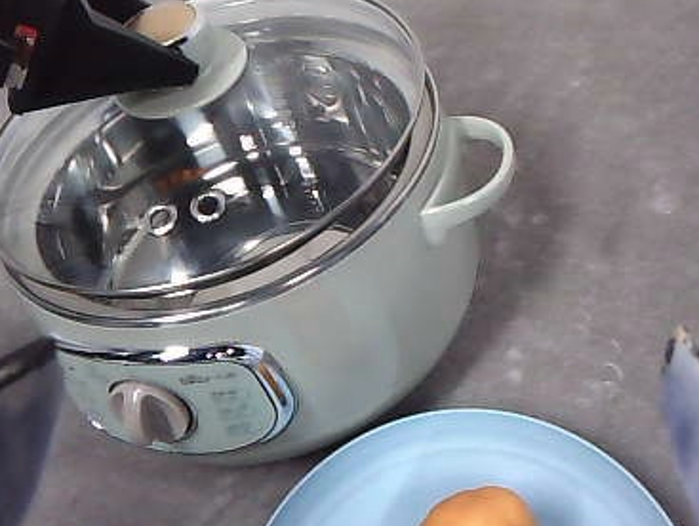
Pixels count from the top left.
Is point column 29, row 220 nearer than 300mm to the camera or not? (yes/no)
no
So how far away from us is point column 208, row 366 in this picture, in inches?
14.9in
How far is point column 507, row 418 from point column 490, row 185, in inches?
4.5in
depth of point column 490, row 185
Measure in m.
0.396m
